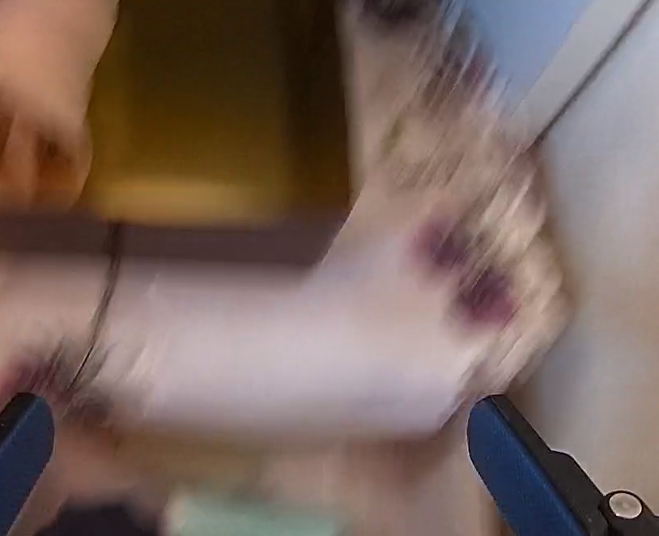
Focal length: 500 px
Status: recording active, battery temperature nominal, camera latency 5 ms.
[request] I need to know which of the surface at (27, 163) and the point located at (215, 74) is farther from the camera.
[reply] The point located at (215, 74)
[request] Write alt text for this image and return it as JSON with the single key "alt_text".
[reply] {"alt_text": "Motion-blurred close-up of a pale surface with dark purple patches beside a dark-edged, yellowish-brown panel, with blue-tipped gripper fingers in the lower corners."}
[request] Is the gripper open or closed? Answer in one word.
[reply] Open
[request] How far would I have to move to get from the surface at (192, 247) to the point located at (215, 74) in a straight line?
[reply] Roughly 12.8 cm
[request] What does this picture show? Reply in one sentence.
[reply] It is a blurry view past two blue gripper fingers of a pale surface with purple patches, next to a dark-framed yellowish-brown area.
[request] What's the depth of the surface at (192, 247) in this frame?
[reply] Roughly 18.0 cm
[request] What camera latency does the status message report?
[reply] The reported camera latency is 5 ms.
